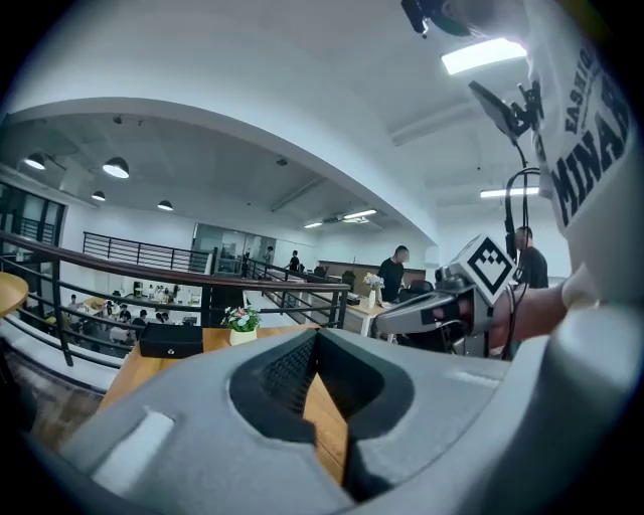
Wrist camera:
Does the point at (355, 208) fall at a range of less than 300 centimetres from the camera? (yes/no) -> No
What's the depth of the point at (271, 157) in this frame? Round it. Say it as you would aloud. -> Three hundred twenty-seven centimetres
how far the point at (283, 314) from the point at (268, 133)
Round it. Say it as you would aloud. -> Two hundred ninety centimetres
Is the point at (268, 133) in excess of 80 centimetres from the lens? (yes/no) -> Yes
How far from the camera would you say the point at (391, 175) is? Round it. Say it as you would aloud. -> Two hundred eleven centimetres
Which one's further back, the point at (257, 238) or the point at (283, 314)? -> The point at (257, 238)
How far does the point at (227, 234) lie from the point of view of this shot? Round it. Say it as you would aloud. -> Six hundred four centimetres
